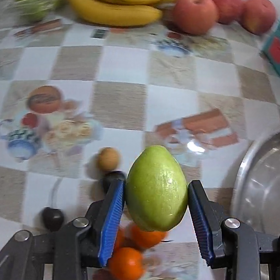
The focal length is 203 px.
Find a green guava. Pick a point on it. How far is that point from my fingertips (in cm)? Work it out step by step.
Where the fingertips would meet: pixel (153, 184), depth ≈ 13.1 cm
Green guava: pixel (156, 193), depth ≈ 10.2 cm
Ahead = object depth − fingertip depth = 10.2 − 13.1 = -2.9 cm
Right of the fingertips ≈ 0.2 cm
Down from the fingertips ≈ -0.3 cm
Distance = √(ahead² + right² + down²) = √((-2.9)² + 0.2² + (-0.3)²) = 2.9 cm
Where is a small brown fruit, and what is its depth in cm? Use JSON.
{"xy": [108, 159], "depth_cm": 19.6}
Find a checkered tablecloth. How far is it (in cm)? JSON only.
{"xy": [117, 97], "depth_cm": 24.4}
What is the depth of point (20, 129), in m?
0.216
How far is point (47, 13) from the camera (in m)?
0.279
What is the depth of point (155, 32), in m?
0.296
